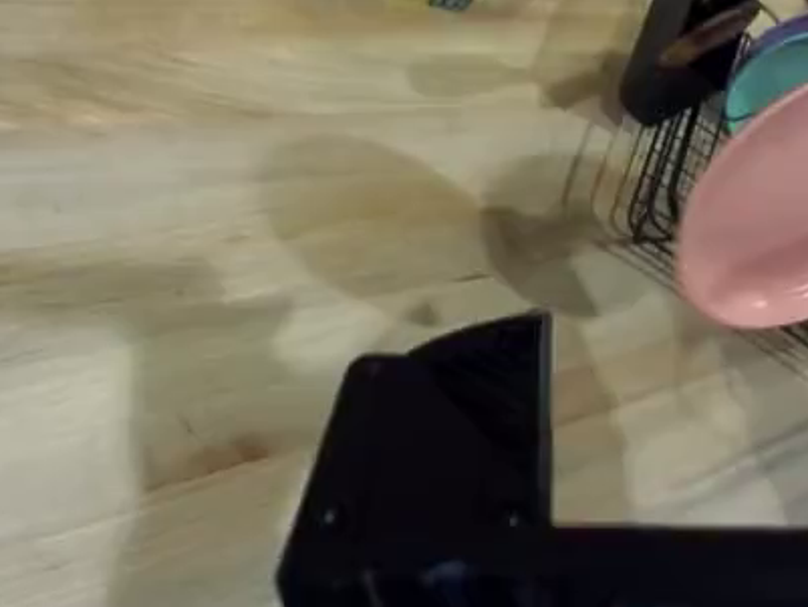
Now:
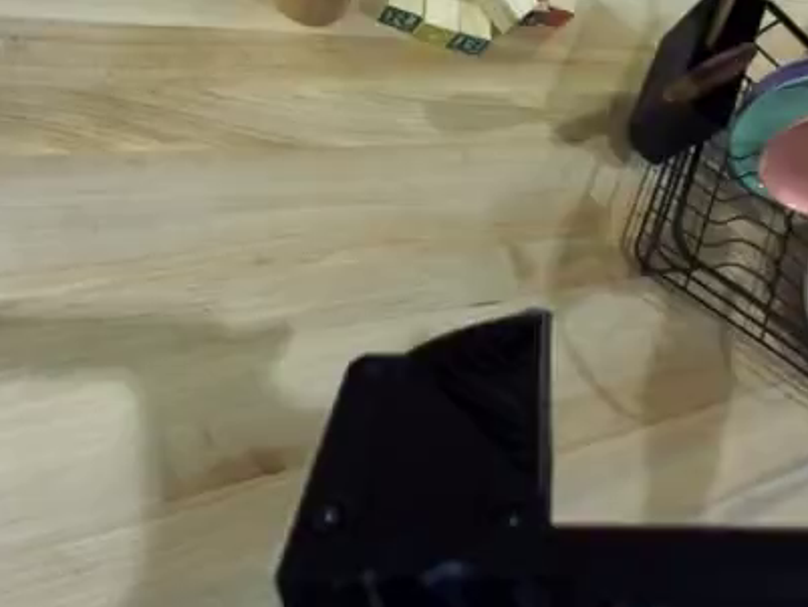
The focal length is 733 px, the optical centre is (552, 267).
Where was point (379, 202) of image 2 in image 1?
[360, 173]
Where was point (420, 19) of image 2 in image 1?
out of view
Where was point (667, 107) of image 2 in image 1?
[664, 70]
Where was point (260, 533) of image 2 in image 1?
[244, 520]
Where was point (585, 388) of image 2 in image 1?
[577, 362]
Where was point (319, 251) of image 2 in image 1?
[297, 226]
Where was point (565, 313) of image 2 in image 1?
[556, 285]
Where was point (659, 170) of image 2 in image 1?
[653, 133]
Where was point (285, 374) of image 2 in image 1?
[265, 356]
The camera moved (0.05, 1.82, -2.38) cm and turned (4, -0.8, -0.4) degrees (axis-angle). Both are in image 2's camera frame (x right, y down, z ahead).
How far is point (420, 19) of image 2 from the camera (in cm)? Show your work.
Same point in image 1: out of view, so can't triangulate
Depth by eye ~ 59.3 cm
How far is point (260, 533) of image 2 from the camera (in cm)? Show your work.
Same point in image 1: (244, 520)
Lens distortion: small
Without the rotation = (244, 520) rotated by (-4, 0.8, 0.4) degrees = (246, 575)
Disparity in y = 575 - 533 = 42 px
Pixels from centre = 575 - 267 = 308 px
Depth = (focal length * move down - pixels from centre * move ahead) / disparity = (733 * 1.82 - 308 * (-2.38)) / 42 = (1334.06 - (-733.04)) / 42 = 2067.1 / 42 = 49.2 cm
